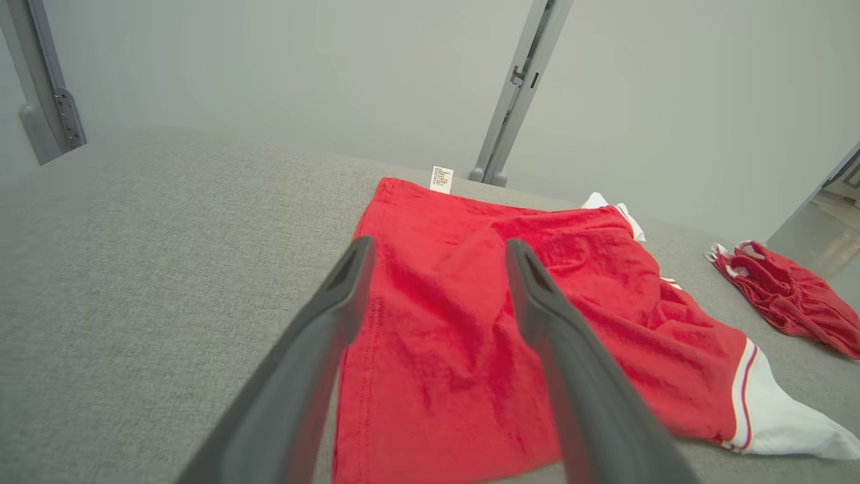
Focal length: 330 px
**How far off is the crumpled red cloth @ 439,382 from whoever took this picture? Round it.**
about 21 centimetres

